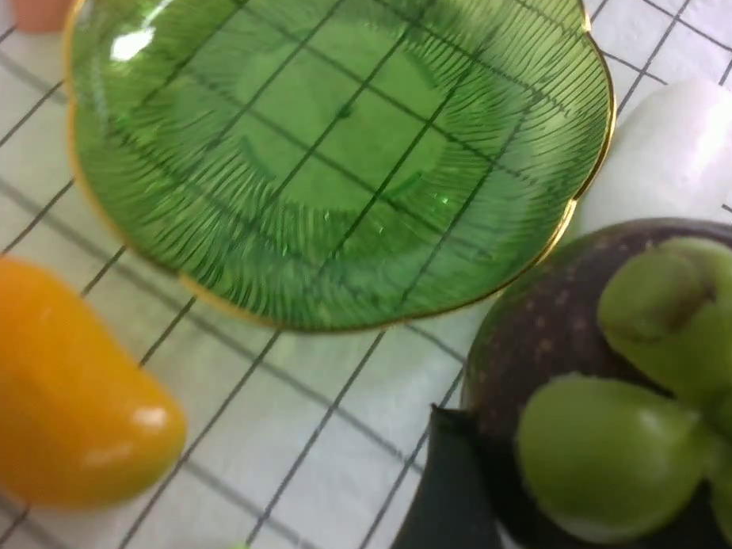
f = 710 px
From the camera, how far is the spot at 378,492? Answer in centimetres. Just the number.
30.4
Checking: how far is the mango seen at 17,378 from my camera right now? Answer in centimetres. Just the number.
26.3
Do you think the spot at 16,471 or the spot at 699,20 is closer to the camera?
spot at 16,471
